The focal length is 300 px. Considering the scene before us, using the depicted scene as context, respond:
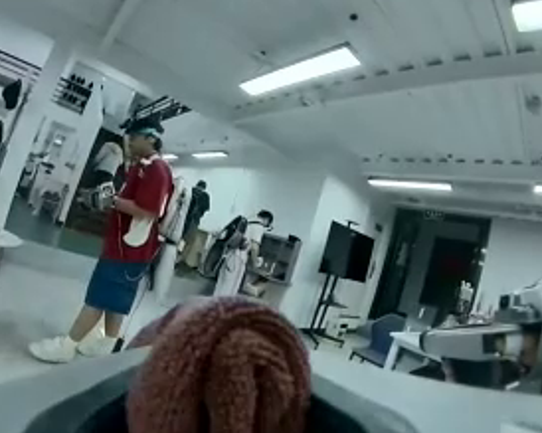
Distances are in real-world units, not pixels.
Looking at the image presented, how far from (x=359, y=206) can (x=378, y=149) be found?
3.350ft

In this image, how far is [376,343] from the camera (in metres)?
2.831

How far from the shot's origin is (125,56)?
2943 millimetres

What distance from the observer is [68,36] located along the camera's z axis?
2453mm

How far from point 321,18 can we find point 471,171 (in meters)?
2.929

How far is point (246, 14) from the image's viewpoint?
7.104ft

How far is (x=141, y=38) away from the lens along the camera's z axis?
2739 millimetres

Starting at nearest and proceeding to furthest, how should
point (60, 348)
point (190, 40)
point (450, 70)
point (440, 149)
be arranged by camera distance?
1. point (60, 348)
2. point (450, 70)
3. point (190, 40)
4. point (440, 149)

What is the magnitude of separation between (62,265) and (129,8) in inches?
121.36

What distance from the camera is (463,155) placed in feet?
11.591

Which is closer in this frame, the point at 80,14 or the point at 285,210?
the point at 80,14

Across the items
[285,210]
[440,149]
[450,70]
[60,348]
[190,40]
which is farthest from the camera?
[285,210]

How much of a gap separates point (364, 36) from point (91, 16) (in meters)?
2.720

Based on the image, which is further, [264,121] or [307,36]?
[264,121]

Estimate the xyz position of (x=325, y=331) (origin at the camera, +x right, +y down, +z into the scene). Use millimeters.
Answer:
(883, 1796, 4608)

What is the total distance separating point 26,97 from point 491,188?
19.645ft

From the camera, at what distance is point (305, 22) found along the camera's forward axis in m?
2.129

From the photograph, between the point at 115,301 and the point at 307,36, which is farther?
the point at 307,36

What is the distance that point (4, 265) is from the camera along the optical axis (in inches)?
92.45

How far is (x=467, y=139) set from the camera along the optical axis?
3142 millimetres

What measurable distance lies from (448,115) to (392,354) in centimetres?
232.9

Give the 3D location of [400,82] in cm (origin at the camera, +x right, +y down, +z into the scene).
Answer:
(115.0, -113.7, 240.9)

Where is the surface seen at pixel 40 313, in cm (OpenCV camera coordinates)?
(-179.7, 81.5, 188.5)
